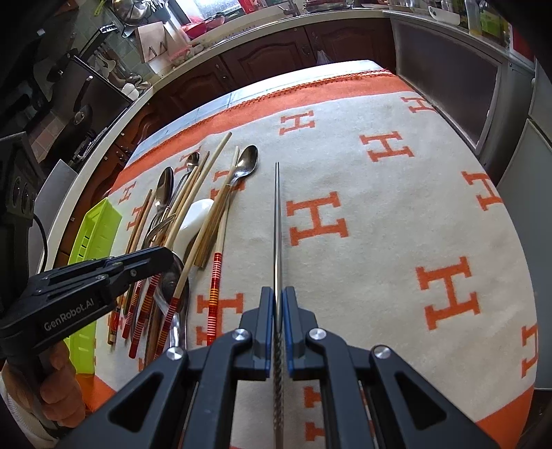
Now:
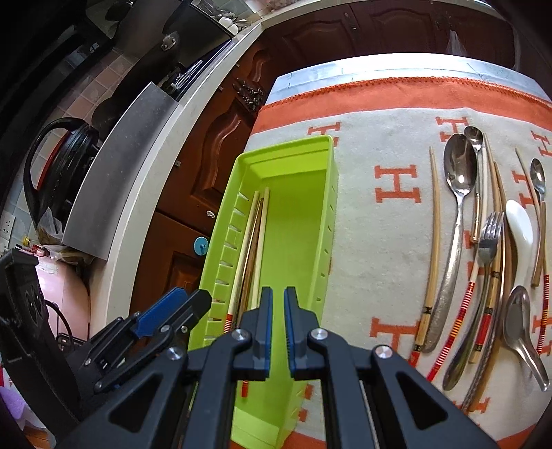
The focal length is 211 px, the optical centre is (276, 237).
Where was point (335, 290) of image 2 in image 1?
hidden
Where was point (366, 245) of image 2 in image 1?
[116, 256]
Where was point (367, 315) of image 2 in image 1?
hidden
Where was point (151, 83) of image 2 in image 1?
[60, 160]
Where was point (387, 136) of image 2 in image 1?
[148, 184]
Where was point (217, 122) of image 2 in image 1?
[101, 186]
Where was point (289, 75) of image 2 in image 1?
[143, 142]
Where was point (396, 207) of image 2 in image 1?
[131, 231]
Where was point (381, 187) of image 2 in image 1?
[130, 221]
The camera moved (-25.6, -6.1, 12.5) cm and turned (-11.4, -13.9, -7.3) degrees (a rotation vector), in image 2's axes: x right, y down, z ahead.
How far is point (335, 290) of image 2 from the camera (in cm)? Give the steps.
In image 1: hidden, so can't triangulate
Depth ≈ 17.8 cm
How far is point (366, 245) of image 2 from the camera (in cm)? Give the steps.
In image 1: (116, 256)
Lens distortion: too large to triangulate
Depth ≈ 17.7 cm
